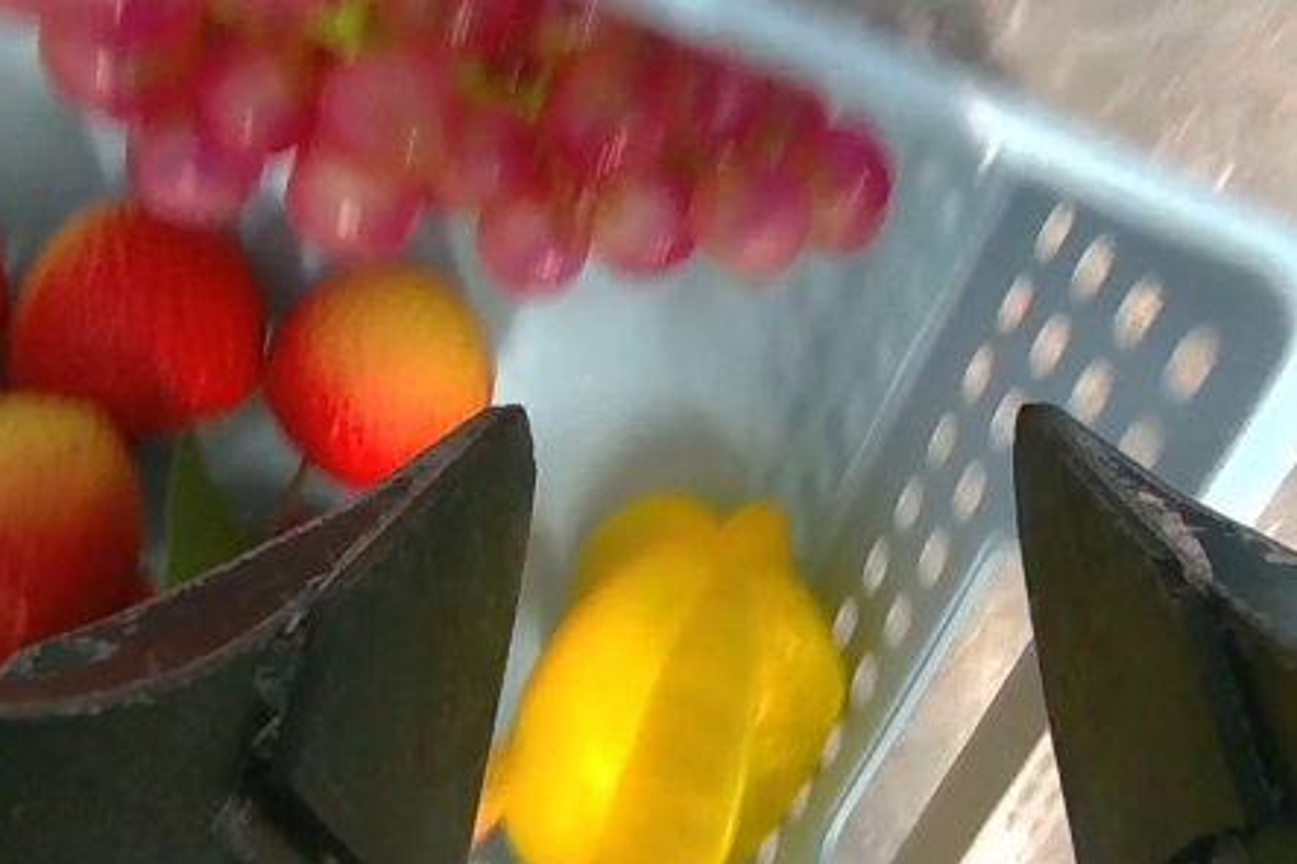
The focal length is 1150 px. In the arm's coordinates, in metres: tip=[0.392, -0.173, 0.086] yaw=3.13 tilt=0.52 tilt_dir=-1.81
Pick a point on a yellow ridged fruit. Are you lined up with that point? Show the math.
Yellow ridged fruit: pixel (668, 710)
Where the gripper would land: (723, 250)
Error right in the image ≈ -0.015 m
Error up in the image ≈ -0.064 m
Image right, in the arm's axes = (cos(yaw), sin(yaw)) = (cos(3.13), sin(3.13)) = (-1.000, 0.012)
Image up, in the arm's axes = (-sin(yaw), cos(yaw)) = (-0.012, -1.000)
Move = error right × image right + error up × image up = -0.015 × (-1.000, 0.012) + (-0.064) × (-0.012, -1.000) = (0.016, 0.064) m
Target = tip + move = (0.392, -0.173) + (0.016, 0.064) = (0.408, -0.109) m
Distance to move = √(0.016² + 0.064²) = 0.066 m
Lined up (within 0.02 m)? 0.066 ≥ 0.02, so no
